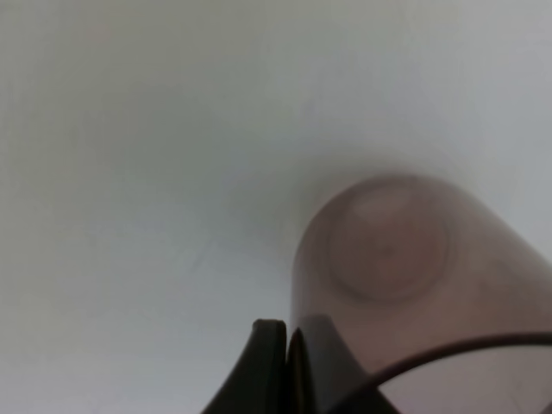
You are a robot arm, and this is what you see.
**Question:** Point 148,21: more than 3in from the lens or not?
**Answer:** yes

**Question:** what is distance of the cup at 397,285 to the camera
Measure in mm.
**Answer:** 171

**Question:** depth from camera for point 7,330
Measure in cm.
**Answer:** 16.6

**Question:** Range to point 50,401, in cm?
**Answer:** 17.8

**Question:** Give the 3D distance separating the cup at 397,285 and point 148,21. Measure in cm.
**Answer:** 10.9

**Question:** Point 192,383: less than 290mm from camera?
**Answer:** yes

